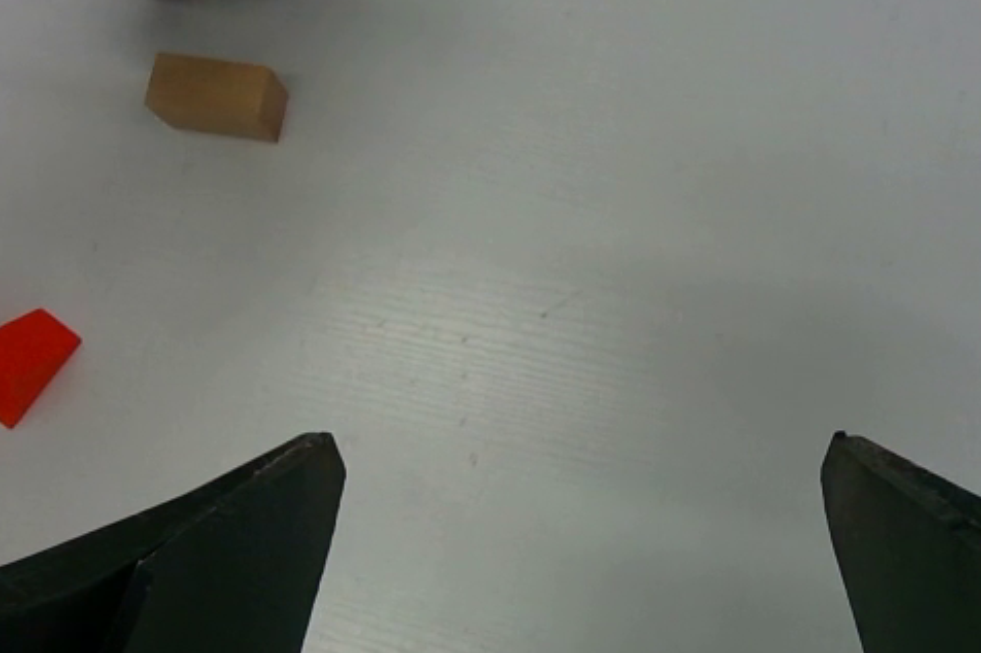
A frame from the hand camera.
<question>If pixels are streamed from the bottom row upward, does the red block @ (13, 361) arrive after the tan block @ (196, 93)? Answer in JSON.</question>
<answer>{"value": "no"}</answer>
<question>Were the photo printed and hung upside down on a wall, which of the tan block @ (196, 93) or the red block @ (13, 361) would be seen nearer the ceiling? Answer in JSON.</question>
<answer>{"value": "the red block"}</answer>
<question>Which way should the camera pan to push the tan block @ (196, 93) further from the centre of the view, left or right? Answer in JSON.</question>
<answer>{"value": "right"}</answer>
<question>Which side of the red block @ (13, 361) is the inner side, facing the tan block @ (196, 93), in the image, right or left? Answer in JSON.</question>
<answer>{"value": "right"}</answer>
